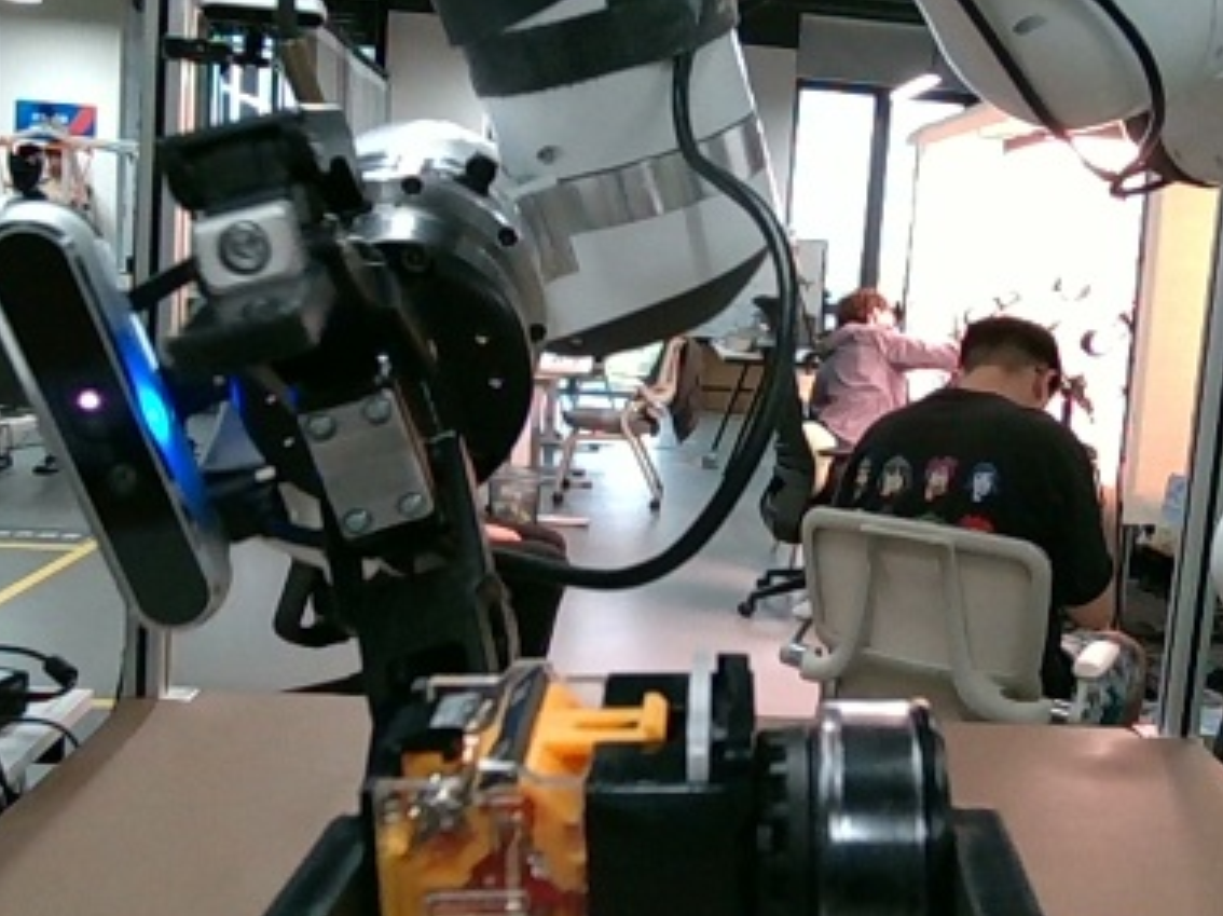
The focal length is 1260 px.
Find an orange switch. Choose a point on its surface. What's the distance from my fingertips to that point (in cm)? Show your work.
Where the fingertips would meet: pixel (669, 863), depth ≈ 16.4 cm
Orange switch: pixel (551, 856), depth ≈ 14.5 cm
Forward = object depth − fingertip depth = 14.5 − 16.4 = -1.9 cm
Right of the fingertips ≈ -1.2 cm
Down from the fingertips ≈ -0.8 cm
Total distance = √(forward² + right² + down²) = √((-1.9)² + (-1.2)² + (-0.8)²) = 2.4 cm
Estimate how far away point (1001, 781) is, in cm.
134.7
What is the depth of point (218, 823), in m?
1.116
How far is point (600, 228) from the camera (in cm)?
43.4
